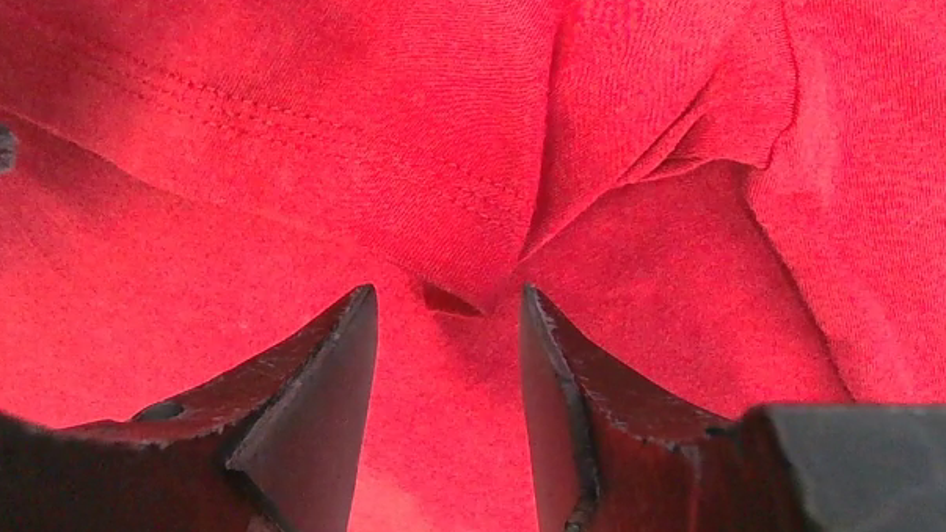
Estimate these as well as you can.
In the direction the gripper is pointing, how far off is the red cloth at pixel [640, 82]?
2.8 cm
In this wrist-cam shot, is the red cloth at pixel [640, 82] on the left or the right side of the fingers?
Right
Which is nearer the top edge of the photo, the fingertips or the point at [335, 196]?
The point at [335, 196]
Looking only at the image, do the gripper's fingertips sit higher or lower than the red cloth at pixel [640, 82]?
Lower
